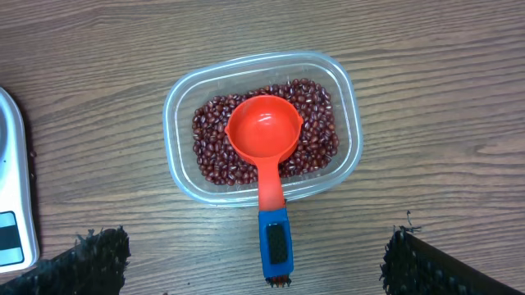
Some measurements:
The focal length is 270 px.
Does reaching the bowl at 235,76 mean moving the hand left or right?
left
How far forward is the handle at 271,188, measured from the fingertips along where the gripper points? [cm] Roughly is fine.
roughly 10 cm
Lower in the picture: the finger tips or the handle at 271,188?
the finger tips
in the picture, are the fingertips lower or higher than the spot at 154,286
higher
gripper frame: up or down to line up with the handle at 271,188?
down
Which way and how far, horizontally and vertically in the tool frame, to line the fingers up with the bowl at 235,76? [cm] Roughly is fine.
left: 2 cm, up: 3 cm
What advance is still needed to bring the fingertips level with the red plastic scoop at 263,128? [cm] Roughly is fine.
roughly 17 cm
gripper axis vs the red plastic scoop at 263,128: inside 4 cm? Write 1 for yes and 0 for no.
1
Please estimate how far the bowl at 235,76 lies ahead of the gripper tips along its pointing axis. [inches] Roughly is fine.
roughly 6 in
